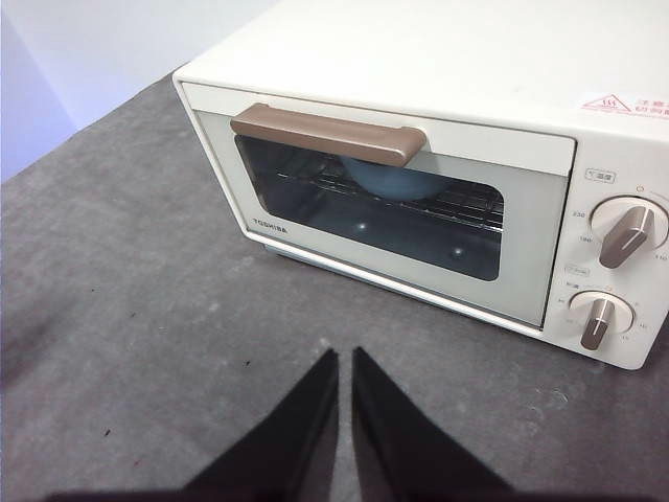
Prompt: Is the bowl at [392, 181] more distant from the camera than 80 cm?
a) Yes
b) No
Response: b

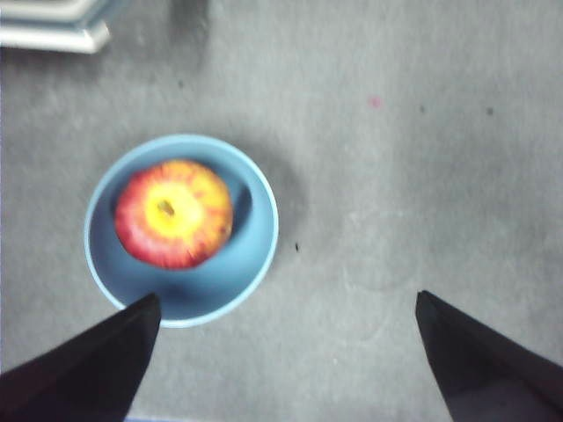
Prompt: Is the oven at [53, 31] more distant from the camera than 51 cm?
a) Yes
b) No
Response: b

